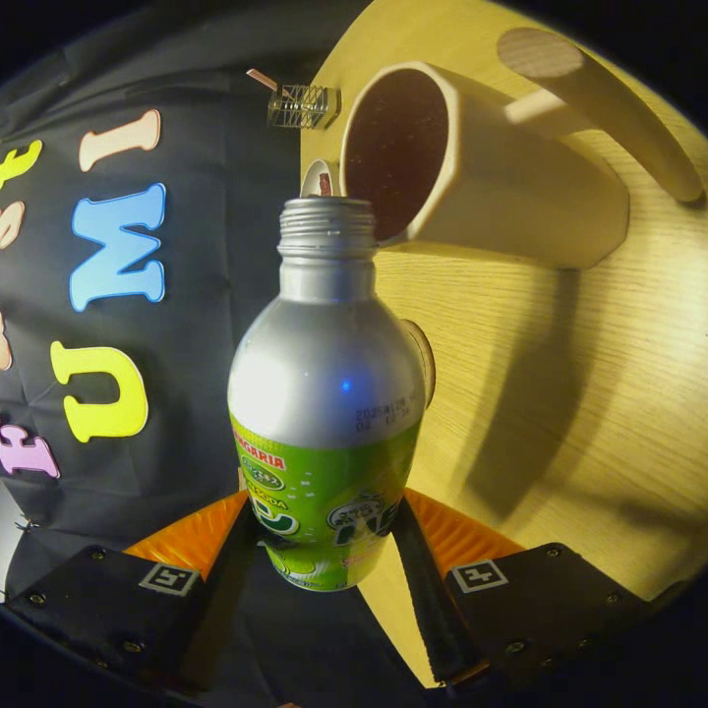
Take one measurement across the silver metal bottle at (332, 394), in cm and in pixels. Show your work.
Real span: about 5.8 cm
Edges: (232, 364), (421, 422)
Span in pixels = sqrt((421 - 232)^2 + (422 - 364)^2) = 198 px
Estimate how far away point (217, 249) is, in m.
0.68
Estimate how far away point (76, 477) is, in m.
0.71
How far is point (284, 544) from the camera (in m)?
0.11
